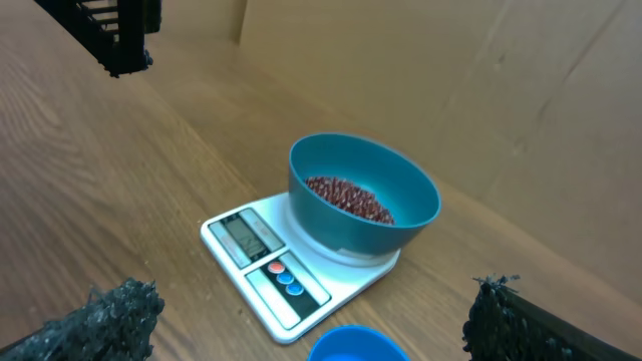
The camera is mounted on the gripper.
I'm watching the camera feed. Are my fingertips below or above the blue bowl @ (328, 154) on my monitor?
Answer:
Below
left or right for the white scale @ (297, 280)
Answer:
left
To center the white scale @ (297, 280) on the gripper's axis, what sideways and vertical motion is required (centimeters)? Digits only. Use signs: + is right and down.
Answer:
(-2.1, 14.7)
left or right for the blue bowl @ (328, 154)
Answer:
right
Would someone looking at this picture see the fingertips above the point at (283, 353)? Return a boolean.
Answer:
True
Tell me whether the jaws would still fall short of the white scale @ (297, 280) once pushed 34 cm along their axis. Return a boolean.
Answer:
False
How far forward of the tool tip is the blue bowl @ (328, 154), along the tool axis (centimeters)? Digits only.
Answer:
31.7
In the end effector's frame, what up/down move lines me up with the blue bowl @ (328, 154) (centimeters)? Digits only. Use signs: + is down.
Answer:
7.2
